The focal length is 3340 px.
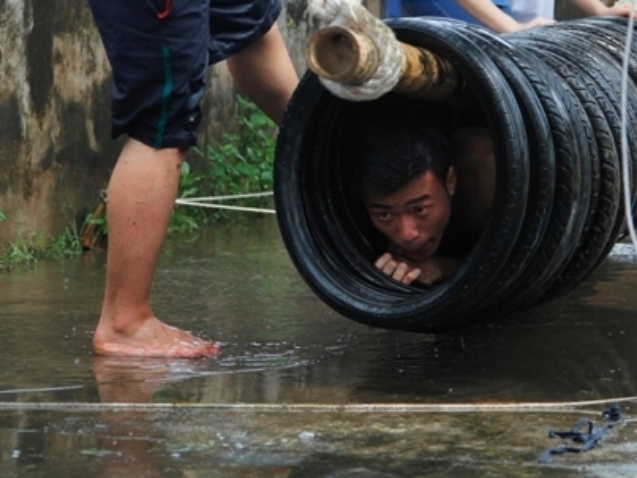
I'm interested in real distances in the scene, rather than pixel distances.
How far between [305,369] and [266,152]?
5.84m

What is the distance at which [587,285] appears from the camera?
10579mm

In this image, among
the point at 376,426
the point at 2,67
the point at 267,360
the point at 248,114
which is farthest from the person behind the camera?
the point at 248,114

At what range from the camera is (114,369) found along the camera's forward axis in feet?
26.4

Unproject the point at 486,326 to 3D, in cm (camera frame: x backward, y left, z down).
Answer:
(-917, -46, 24)

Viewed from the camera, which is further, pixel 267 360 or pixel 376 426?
pixel 267 360

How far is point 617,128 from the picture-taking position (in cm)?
876

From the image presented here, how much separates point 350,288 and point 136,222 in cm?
57

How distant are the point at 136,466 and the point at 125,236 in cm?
186

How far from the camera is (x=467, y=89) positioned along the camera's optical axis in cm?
894

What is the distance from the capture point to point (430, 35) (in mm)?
8067

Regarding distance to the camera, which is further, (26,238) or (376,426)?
(26,238)

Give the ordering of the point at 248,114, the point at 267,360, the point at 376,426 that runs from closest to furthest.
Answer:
the point at 376,426
the point at 267,360
the point at 248,114

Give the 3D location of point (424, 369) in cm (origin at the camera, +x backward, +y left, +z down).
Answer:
(-810, -26, 32)

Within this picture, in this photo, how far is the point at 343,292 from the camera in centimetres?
825

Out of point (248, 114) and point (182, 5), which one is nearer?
point (182, 5)

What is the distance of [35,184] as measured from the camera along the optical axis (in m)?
11.4

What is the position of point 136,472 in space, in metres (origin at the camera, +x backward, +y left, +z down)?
(-6.25, 0.34, 0.44)

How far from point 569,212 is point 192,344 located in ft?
3.46

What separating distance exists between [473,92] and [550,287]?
0.64 metres

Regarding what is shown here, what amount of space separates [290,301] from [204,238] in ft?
7.99

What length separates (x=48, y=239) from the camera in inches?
455

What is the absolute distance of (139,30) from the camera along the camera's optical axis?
8030 mm
